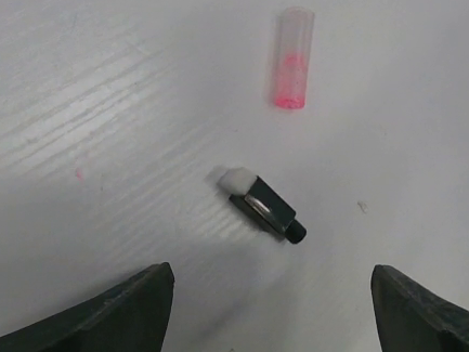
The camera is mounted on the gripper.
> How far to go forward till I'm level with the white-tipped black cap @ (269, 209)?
2.5cm
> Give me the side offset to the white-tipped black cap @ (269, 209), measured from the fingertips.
left: 0.1cm
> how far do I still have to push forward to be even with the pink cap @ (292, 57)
8.0cm
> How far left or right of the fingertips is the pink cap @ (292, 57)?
right: 0.8cm
